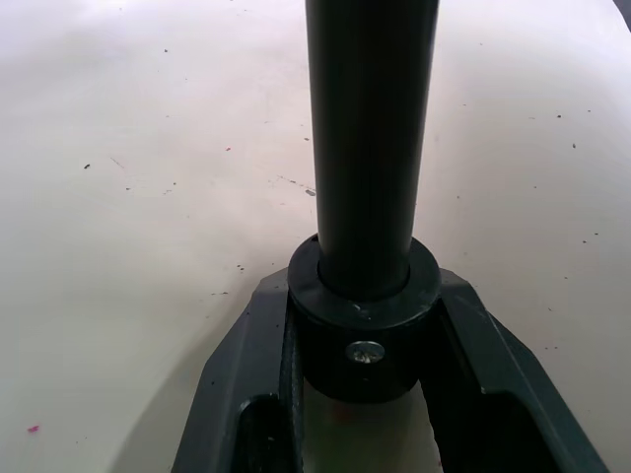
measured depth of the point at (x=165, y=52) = 220 millimeters
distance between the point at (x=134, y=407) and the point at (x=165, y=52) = 201 millimeters
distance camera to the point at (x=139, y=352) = 98 millimeters
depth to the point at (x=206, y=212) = 132 millimeters
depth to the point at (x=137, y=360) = 96 millimeters
